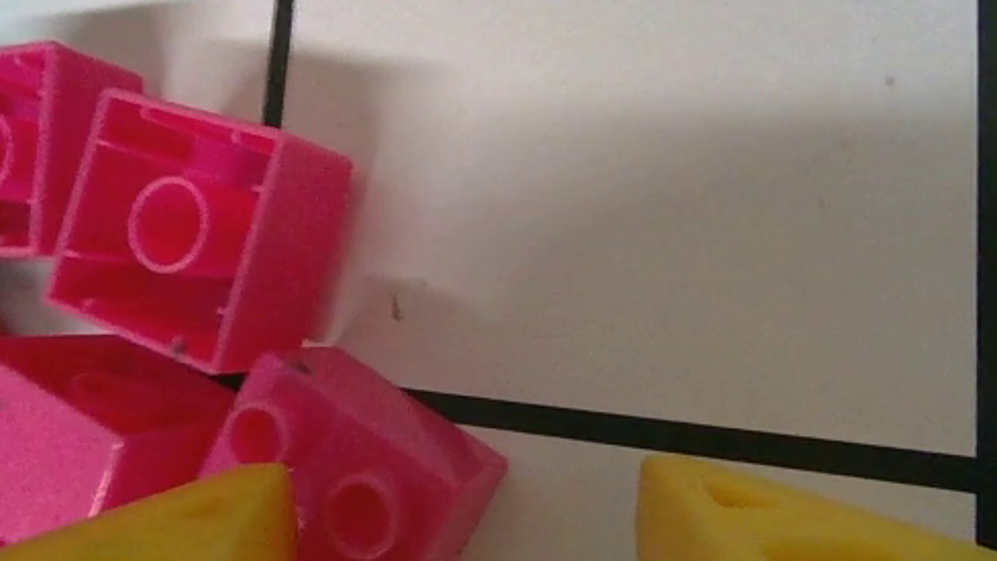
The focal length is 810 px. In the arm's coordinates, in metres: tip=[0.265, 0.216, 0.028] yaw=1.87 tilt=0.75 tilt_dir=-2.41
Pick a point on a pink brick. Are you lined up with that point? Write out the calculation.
Pink brick: pixel (355, 517)
Spot straight below the gripper: (463, 506)
Error right in the image ≈ -0.011 m
Error up in the image ≈ -0.002 m
Image right, in the arm's axes = (cos(yaw), sin(yaw)) = (cos(1.87), sin(1.87)) = (-0.295, 0.956)
Image up, in the arm's axes = (-sin(yaw), cos(yaw)) = (-0.956, -0.295)
Move = error right × image right + error up × image up = -0.011 × (-0.295, 0.956) + (-0.002) × (-0.956, -0.295) = (0.005, -0.010) m
New position = tip + move = (0.265, 0.216) + (0.005, -0.010) = (0.270, 0.206) m
Distance to move = √(0.005² + (-0.010)²) = 0.011 m
Lined up (within 0.02 m)? 0.011 < 0.02, so yes
